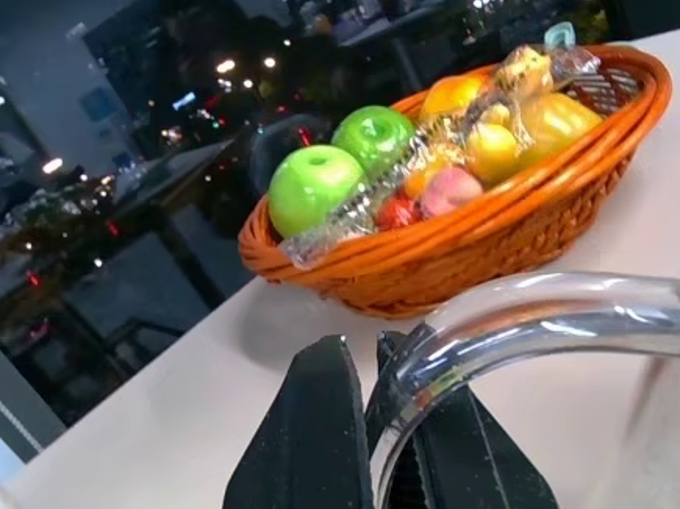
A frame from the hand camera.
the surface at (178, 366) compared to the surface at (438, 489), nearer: the surface at (438, 489)
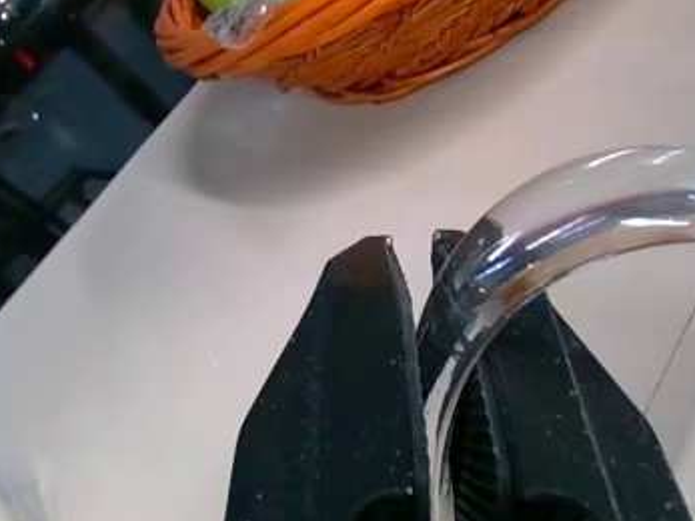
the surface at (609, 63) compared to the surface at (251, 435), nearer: the surface at (251, 435)
